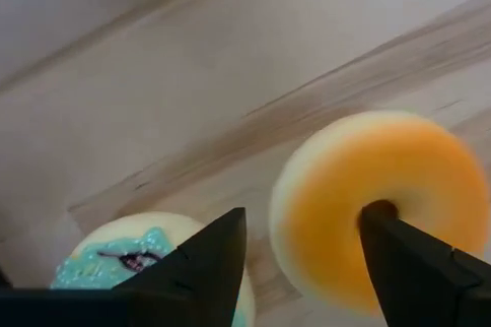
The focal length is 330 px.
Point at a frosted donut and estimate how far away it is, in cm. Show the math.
Pixel: (381, 154)
Opposite edges: (279, 263), (467, 151)
Span in pixels = √((467 − 279)² + (263 − 151)²) = 219 px
Actual span ≈ 7.4 cm
Distance = focal length × actual span ÷ span in pixels = 330 × 7.4 ÷ 219 = 11.2 cm
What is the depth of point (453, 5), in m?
0.125
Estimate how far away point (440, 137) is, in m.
0.106
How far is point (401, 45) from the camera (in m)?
0.128
